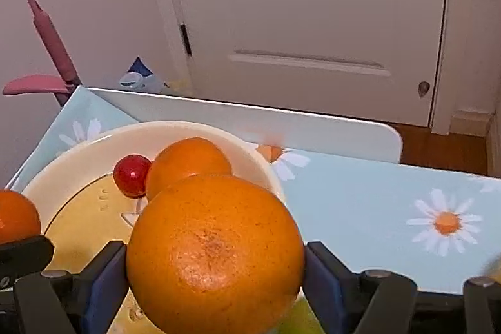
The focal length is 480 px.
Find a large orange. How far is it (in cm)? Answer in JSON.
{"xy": [213, 253], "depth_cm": 11.9}
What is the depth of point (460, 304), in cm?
8.3
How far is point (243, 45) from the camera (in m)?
1.436
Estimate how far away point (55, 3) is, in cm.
101.9
